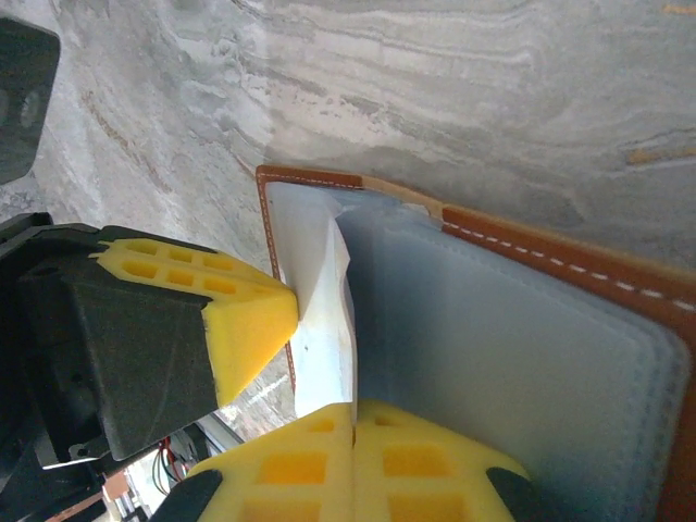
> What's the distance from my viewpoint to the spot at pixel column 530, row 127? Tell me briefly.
8.4 cm or so.
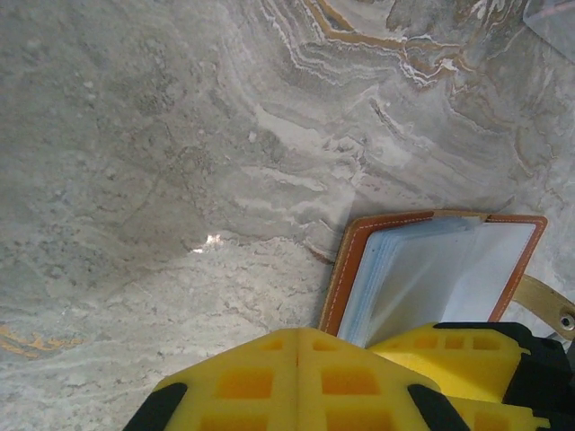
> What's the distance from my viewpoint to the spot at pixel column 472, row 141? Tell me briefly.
16.2 cm or so.
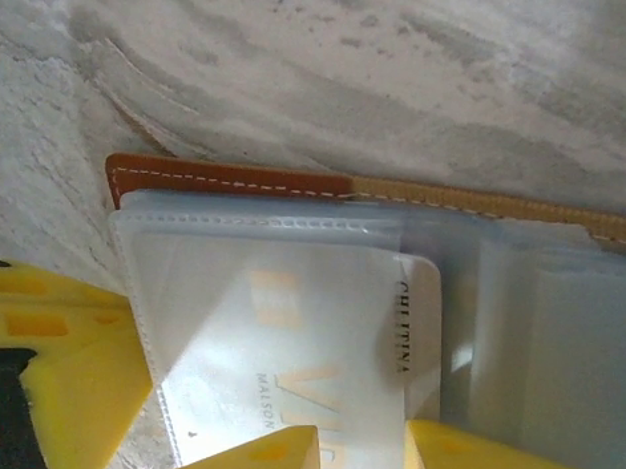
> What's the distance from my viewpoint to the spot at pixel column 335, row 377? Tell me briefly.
10.3 cm or so.
